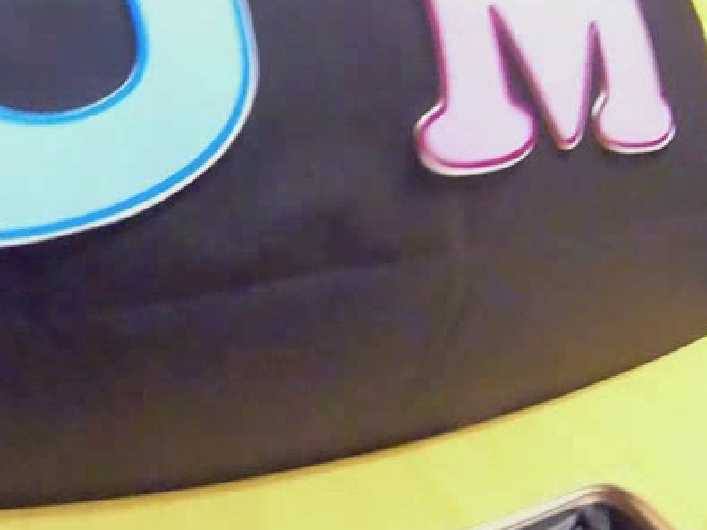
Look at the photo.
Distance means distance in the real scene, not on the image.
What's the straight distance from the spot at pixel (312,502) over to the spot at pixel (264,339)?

Approximately 22.6 cm.

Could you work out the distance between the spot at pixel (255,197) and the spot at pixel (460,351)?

Best guess: 26.6 cm.

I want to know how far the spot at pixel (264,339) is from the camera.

It's 42.2 cm away.

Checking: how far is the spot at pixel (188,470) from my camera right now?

Somewhere near 48.6 cm.

